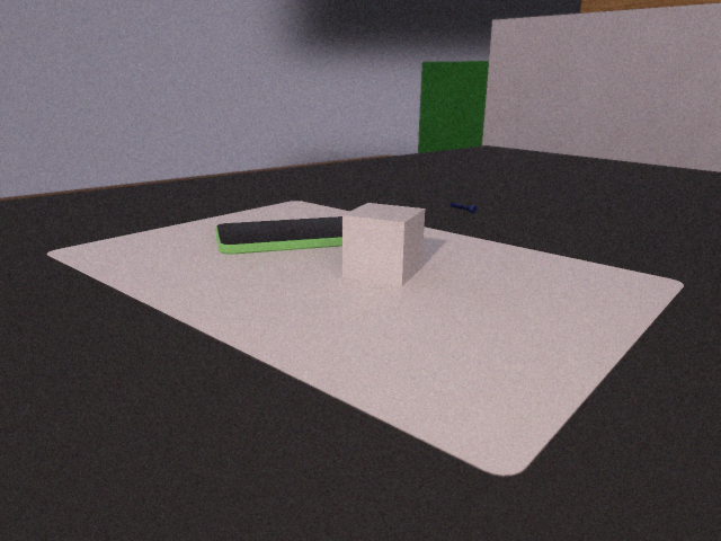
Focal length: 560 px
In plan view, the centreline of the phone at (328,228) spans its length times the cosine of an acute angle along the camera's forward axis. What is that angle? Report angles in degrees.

73

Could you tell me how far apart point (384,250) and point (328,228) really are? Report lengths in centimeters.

13

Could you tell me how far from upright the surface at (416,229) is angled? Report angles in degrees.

0

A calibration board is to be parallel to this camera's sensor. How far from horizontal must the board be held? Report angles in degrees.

71

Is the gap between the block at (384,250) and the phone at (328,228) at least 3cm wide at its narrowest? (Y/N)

Y

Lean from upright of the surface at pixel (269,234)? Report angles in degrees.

90

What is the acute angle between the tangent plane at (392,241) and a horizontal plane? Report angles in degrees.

90

